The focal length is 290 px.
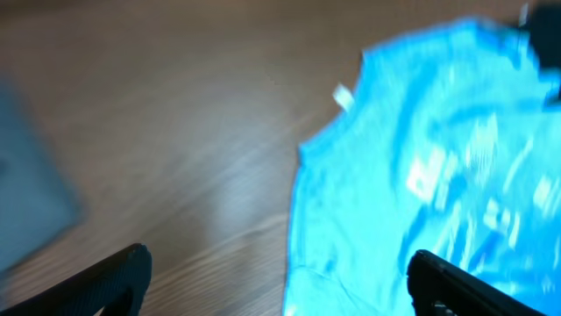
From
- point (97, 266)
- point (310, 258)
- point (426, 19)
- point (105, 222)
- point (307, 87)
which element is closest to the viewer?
point (97, 266)

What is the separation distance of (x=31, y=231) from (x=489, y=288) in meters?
0.365

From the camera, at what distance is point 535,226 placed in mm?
468

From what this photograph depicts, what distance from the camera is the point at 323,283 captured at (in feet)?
1.225

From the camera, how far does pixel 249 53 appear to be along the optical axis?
16.21 inches

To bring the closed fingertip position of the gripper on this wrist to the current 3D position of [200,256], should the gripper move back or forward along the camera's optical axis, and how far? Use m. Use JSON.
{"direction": "forward", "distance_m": 0.251}

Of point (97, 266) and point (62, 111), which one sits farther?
point (62, 111)

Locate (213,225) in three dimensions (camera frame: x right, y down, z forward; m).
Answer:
(-0.085, 0.083, 0.356)

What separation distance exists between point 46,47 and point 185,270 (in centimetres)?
32.5

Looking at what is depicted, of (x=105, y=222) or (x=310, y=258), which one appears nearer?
(x=105, y=222)

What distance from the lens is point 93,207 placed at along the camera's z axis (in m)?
0.330

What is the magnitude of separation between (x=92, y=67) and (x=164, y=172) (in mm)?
164

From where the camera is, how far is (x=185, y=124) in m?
0.373

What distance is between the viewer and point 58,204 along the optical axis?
11.55 inches

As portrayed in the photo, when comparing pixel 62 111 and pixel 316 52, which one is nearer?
pixel 62 111

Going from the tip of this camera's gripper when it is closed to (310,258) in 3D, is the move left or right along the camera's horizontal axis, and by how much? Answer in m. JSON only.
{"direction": "right", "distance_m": 0.039}

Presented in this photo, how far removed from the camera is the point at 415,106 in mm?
459

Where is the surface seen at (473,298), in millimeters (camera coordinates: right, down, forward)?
(44, 32, 64)

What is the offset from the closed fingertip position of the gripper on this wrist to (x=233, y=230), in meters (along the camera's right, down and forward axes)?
(-0.060, 0.057, 0.265)

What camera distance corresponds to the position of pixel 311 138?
409 millimetres

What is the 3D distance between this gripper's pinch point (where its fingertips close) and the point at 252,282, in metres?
0.287

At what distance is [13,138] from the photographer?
0.294 m

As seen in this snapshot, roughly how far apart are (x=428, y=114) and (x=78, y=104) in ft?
1.649

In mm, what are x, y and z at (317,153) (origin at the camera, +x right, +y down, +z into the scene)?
(51, -8, 406)

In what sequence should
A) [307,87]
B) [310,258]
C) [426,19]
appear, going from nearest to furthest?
[310,258], [307,87], [426,19]

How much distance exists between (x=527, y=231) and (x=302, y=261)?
1.266 feet

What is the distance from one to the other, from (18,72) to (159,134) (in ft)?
0.581
